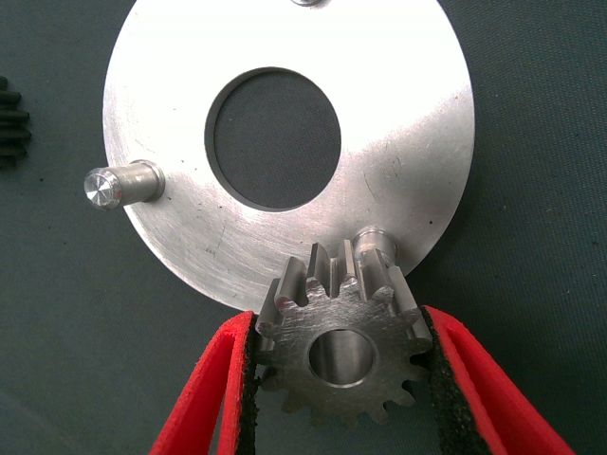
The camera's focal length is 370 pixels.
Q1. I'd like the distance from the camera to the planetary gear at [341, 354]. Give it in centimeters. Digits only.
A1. 8.9

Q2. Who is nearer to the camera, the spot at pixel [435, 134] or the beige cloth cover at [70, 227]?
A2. no beige cloth cover in view

